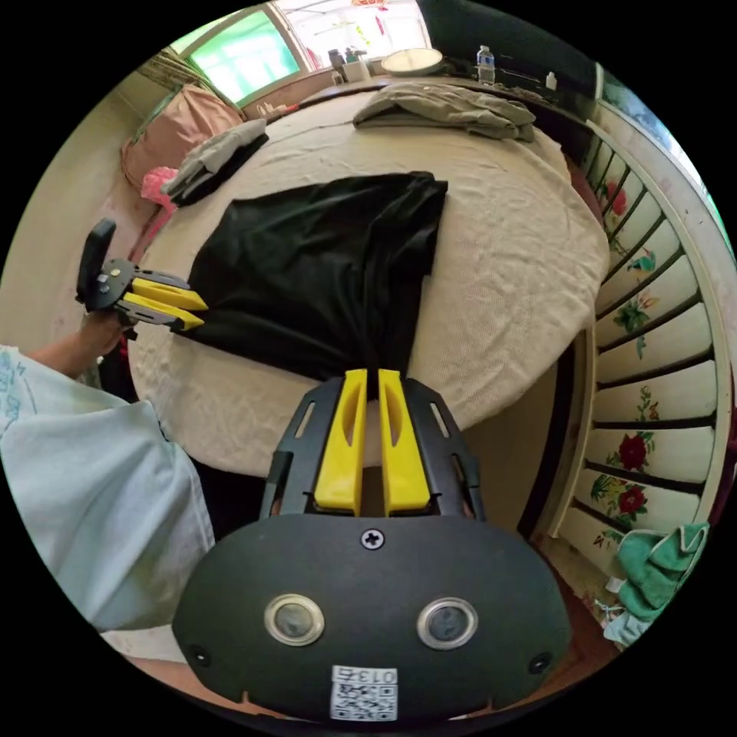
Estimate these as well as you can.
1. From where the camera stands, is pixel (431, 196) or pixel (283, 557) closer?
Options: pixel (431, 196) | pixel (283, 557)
pixel (283, 557)
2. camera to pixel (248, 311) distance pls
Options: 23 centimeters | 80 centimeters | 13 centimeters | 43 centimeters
23 centimeters
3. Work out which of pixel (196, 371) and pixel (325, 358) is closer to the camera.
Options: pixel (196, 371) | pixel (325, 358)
pixel (325, 358)
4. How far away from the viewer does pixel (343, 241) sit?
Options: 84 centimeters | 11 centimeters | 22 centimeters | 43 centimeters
22 centimeters
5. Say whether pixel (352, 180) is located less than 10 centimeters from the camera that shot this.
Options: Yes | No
No
